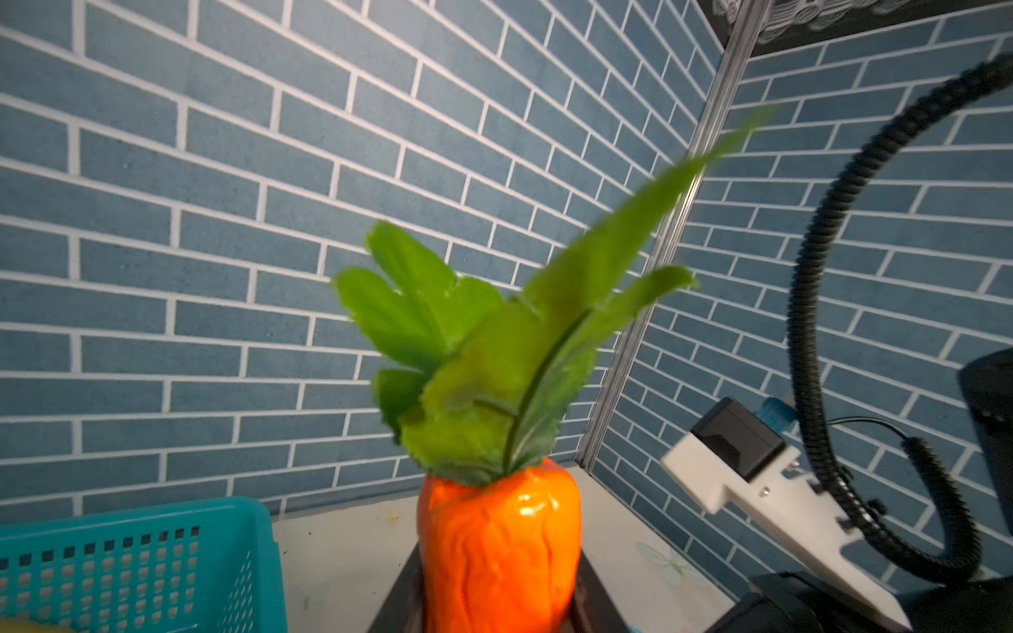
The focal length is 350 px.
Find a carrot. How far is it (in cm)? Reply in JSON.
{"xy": [499, 554], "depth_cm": 6.5}
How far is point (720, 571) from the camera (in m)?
0.653
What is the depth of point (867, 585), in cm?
14.0
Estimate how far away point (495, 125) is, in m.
0.465
